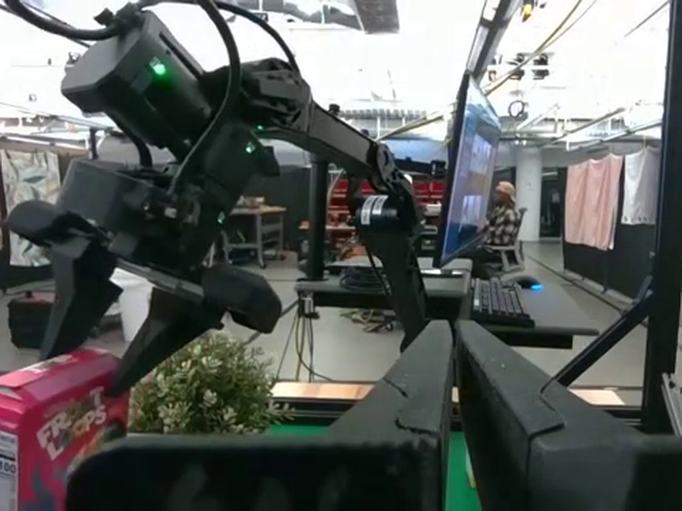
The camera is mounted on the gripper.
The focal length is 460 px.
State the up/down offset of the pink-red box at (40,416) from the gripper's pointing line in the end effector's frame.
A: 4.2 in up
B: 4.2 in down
B
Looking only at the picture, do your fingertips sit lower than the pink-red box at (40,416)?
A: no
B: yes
A
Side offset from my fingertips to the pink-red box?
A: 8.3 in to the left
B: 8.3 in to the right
A
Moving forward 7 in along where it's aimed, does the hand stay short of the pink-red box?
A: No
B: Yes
A
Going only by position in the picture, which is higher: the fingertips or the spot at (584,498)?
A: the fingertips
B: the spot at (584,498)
A
